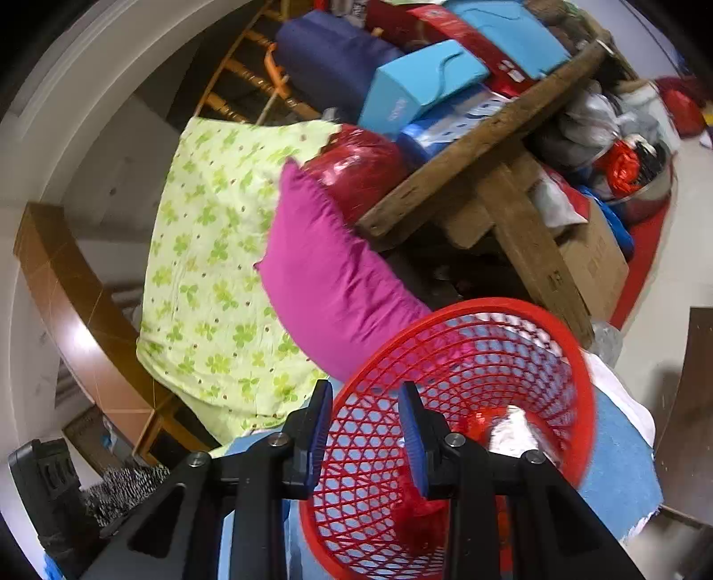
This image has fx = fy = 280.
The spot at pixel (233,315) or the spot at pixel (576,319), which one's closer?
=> the spot at pixel (576,319)
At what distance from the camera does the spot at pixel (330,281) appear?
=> about 14.0 in
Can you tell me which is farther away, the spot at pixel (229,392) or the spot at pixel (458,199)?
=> the spot at pixel (229,392)
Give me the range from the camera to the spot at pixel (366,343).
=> about 14.8 in
